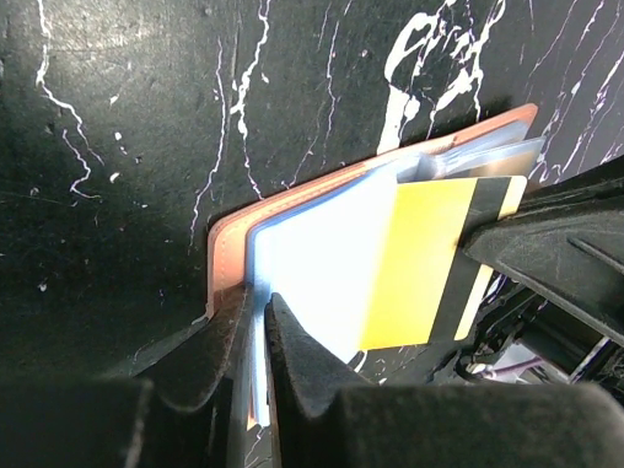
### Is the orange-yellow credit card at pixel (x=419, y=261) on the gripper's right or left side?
right

